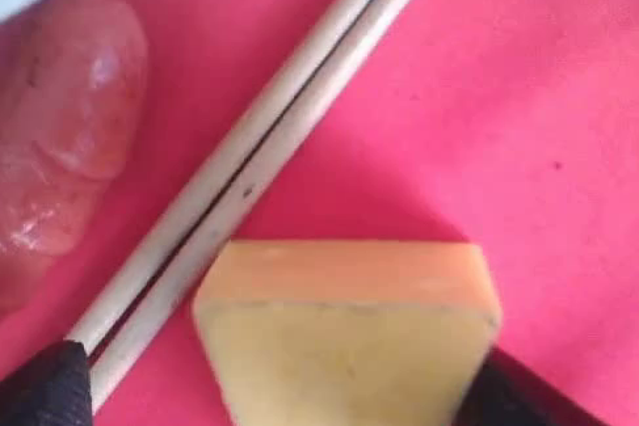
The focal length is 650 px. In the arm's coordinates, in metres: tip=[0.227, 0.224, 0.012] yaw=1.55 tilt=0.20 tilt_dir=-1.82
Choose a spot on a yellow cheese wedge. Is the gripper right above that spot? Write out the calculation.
Yellow cheese wedge: pixel (347, 346)
Going straight down, the gripper lands at: (267, 380)
Gap right in the picture ~ 0.015 m
Gap up in the picture ~ 0.015 m
Picture right, in the arm's axes = (cos(yaw), sin(yaw)) = (cos(1.55), sin(1.55)) = (0.021, 1.000)
Picture up, in the arm's axes = (-sin(yaw), cos(yaw)) = (-1.000, 0.021)
Move = gap right * picture right + gap up * picture up = 0.015 * (0.021, 1.000) + 0.015 * (-1.000, 0.021) = (-0.015, 0.015) m
Goal = tip + move = (0.227, 0.224) + (-0.015, 0.015) = (0.212, 0.239) m
Distance to move = sqrt((-0.015)**2 + 0.015**2) = 0.021 m
Lined up (within 0.02 m)? 0.021 >= 0.02, so no
